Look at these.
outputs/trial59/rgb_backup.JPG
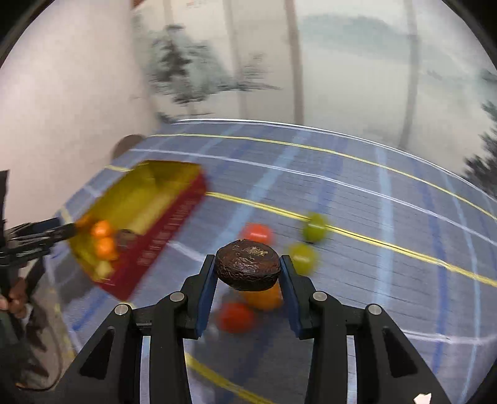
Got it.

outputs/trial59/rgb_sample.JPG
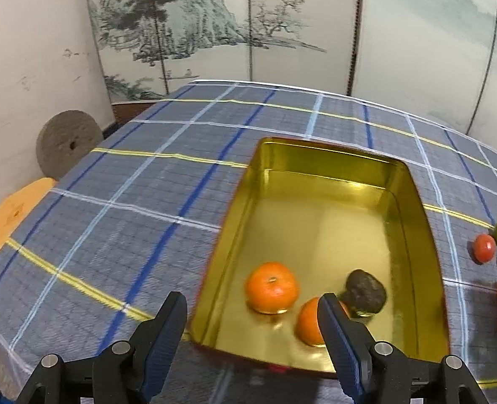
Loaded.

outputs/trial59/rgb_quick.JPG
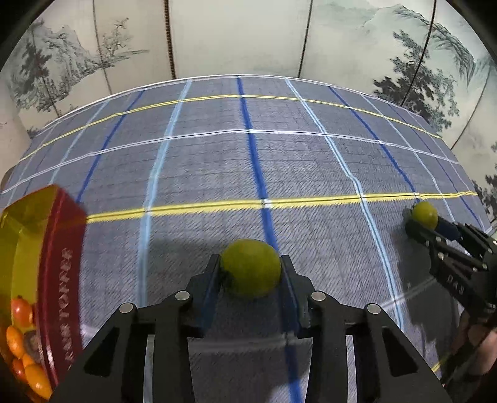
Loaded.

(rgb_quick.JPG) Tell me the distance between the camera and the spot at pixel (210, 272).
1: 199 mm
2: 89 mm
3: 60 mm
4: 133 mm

2: 89 mm

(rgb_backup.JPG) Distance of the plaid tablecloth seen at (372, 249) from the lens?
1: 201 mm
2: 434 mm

1: 201 mm

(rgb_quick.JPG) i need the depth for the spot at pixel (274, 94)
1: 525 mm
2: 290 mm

2: 290 mm

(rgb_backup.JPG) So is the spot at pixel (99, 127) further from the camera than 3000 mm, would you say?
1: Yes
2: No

2: No

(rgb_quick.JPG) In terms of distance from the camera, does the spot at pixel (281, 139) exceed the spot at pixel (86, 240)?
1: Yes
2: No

1: Yes

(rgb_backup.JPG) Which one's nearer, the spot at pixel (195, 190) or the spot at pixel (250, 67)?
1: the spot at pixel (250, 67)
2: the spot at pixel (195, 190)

2: the spot at pixel (195, 190)

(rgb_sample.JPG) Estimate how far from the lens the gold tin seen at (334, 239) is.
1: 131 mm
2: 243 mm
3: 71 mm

2: 243 mm

